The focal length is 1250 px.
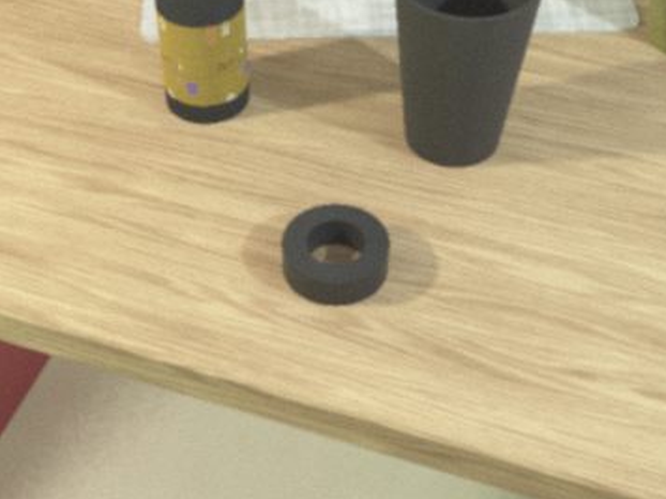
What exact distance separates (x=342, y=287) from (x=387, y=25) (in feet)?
0.800

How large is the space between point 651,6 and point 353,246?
0.269 metres

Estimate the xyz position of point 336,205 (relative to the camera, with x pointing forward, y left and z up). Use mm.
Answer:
(683, -2, 24)

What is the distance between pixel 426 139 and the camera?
72.1cm

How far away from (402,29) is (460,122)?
6.4cm

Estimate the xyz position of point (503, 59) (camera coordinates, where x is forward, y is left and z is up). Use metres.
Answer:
(0.669, -0.091, 0.102)

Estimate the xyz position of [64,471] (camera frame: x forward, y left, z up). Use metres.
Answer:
(1.584, 0.344, -0.285)

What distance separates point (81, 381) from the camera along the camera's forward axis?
1682 millimetres

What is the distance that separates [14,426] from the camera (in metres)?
1.630

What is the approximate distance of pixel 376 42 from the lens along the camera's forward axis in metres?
0.813

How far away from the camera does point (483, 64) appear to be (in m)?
0.666

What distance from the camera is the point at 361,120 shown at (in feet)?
2.494

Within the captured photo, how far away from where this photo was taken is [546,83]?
786 mm

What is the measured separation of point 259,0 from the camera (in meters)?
0.840

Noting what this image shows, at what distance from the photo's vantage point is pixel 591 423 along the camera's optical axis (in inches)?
23.98
